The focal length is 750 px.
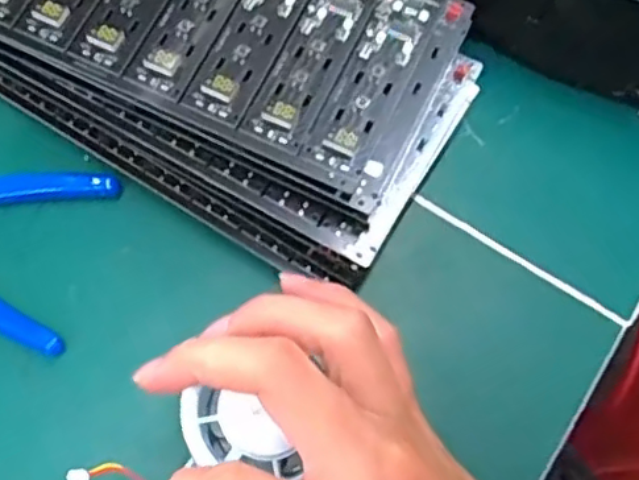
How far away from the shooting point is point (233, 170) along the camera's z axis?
11.49 inches

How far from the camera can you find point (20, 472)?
0.973 feet

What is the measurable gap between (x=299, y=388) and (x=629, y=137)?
0.224 meters

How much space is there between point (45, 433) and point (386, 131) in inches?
7.30

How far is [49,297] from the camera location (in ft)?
1.032

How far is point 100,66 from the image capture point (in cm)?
28.1

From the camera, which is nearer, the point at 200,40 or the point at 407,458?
the point at 407,458

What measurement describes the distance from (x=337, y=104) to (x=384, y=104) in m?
0.017

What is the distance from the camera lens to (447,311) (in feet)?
1.043

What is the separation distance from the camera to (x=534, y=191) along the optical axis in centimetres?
35.6

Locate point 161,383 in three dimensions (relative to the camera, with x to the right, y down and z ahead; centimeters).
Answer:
(-5.0, 4.5, 23.1)

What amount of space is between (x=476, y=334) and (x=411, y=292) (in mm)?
31

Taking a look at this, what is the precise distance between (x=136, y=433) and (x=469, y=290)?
15.2cm

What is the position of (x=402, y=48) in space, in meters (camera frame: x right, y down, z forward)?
(0.031, -0.074, 0.293)

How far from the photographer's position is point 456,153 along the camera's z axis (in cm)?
35.0

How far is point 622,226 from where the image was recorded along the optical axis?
1.161 feet

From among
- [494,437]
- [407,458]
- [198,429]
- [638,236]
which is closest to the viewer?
[407,458]

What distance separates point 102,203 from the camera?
1.084 feet

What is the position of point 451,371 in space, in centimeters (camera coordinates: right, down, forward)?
(5.3, 5.3, 31.4)

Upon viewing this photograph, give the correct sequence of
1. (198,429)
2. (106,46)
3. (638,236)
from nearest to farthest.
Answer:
(198,429), (106,46), (638,236)

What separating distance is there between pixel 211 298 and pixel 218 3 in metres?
0.122

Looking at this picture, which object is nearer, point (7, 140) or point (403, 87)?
point (403, 87)
